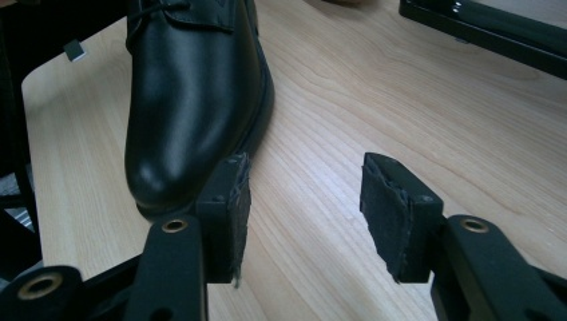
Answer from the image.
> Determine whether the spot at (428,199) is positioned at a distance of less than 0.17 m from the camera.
Yes
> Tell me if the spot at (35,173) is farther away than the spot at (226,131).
Yes
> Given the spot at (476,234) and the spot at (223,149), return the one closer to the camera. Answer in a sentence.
The spot at (476,234) is closest.
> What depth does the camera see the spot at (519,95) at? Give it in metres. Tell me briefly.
0.191 m or so.
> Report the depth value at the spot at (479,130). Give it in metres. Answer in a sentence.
That's 0.184 m.
